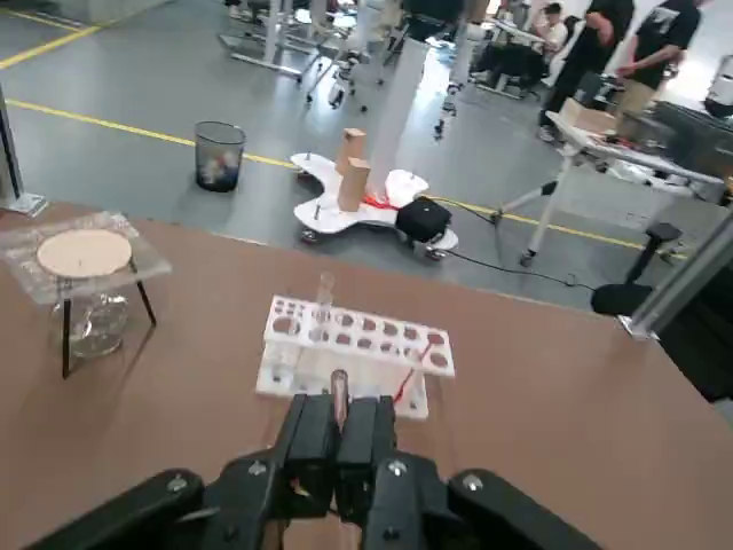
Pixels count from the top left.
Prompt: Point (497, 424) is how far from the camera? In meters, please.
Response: 0.60 m.

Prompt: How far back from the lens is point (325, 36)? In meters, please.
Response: 3.80 m.

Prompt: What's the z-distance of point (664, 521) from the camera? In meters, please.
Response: 0.55 m.

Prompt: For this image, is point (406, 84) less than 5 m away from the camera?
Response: Yes.

